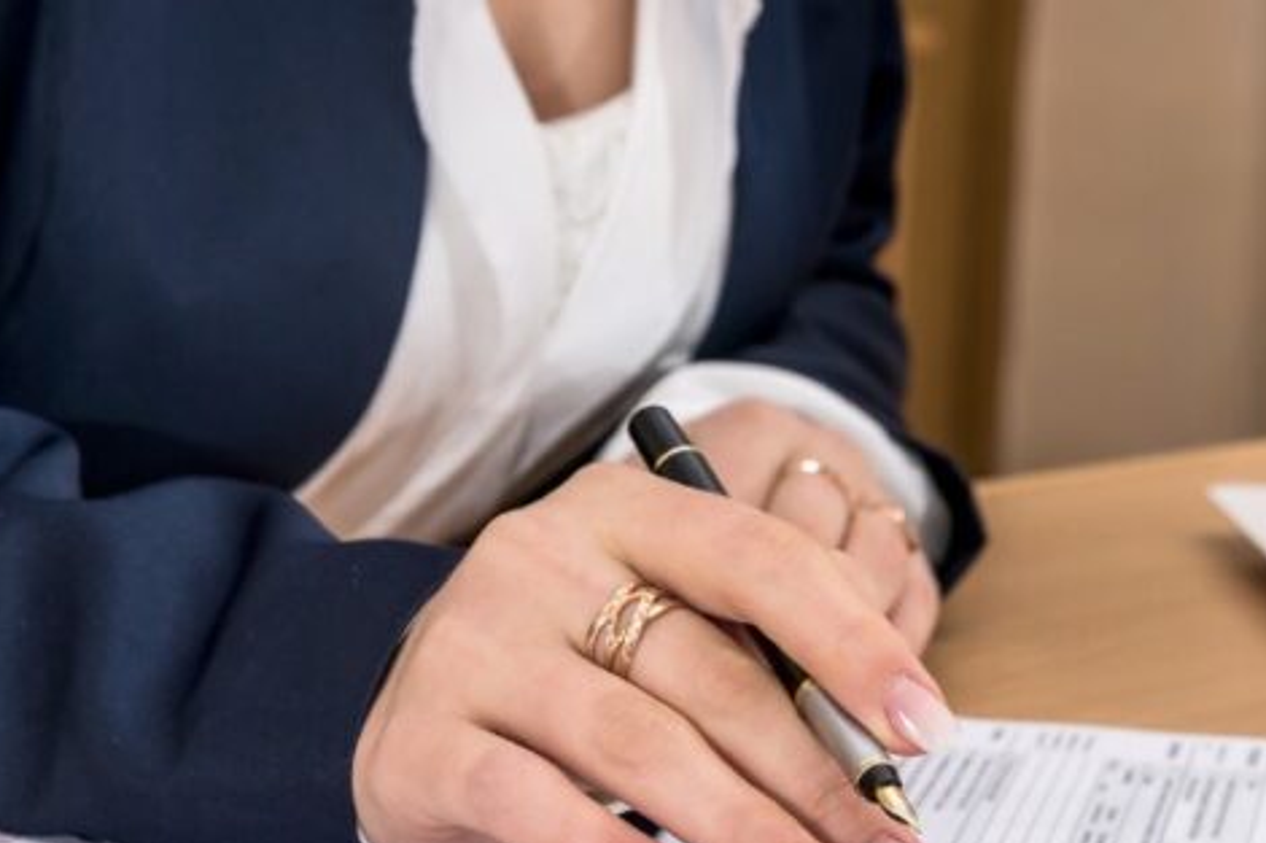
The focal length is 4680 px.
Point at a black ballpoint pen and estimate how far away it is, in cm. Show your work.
Position in the image: (787, 674)
Endpoints: (639, 410), (911, 828)
Apparent size = sqrt((911 - 639)**2 + (828 - 410)**2) = 499 px
Real size ~ 11.0 cm
Distance from the camera = focal length * real size / apparent size = 4680 * 11.0 / 499 = 103.2 cm
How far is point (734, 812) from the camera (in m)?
1.006
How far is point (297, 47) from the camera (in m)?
1.314
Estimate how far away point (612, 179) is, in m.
1.443
